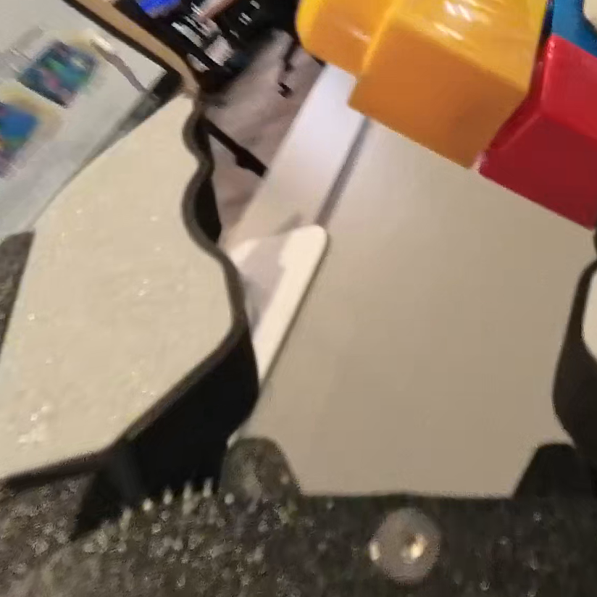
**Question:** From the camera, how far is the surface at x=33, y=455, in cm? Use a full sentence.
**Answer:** Seen from the camera, the surface at x=33, y=455 lies at a depth of 7.1 cm.

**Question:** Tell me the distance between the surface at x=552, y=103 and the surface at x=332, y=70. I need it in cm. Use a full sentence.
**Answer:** The surface at x=552, y=103 and the surface at x=332, y=70 sit about 66.3 cm from each other.

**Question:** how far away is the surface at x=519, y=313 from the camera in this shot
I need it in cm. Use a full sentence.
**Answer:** Along the camera's viewing axis, the surface at x=519, y=313 is 30.5 cm out.

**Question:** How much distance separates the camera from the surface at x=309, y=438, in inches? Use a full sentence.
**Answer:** In camera coordinates, the surface at x=309, y=438 has a depth of 15.4 in.

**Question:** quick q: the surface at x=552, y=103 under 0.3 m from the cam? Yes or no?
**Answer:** Yes.

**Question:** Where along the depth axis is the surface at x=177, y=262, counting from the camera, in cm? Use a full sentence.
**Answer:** The surface at x=177, y=262 has a depth from the camera of 8.8 cm.

